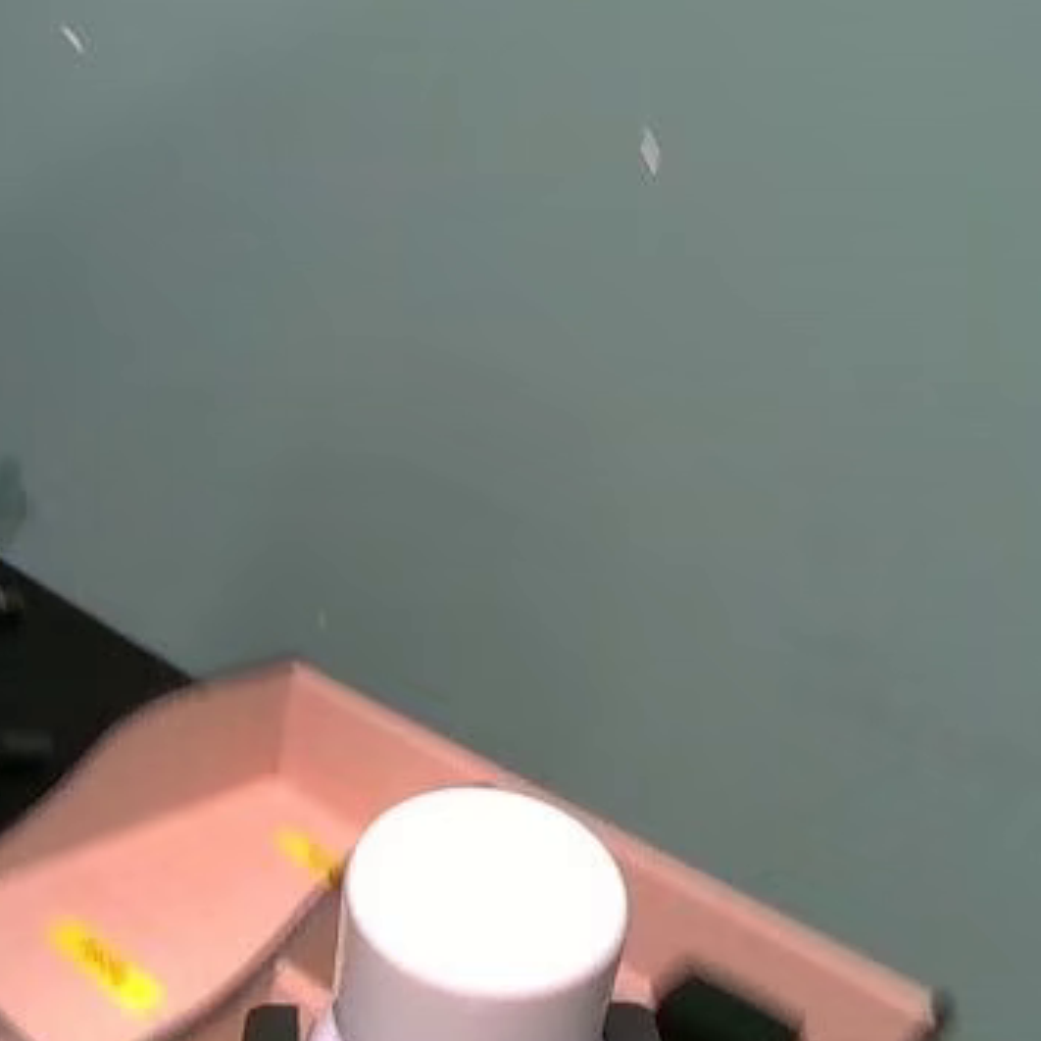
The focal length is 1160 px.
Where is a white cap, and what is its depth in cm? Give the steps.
Location: (483, 898)
Endpoints: (342, 945), (615, 959)
Apparent size = √((615 − 342)² + (959 − 945)²) = 273 px
Actual size ≈ 3.1 cm
Depth = focal length × actual size / apparent size = 1160 × 3.1 / 273 = 13.2 cm
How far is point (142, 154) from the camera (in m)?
0.713
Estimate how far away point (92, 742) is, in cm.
67.2
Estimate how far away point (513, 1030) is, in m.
0.126
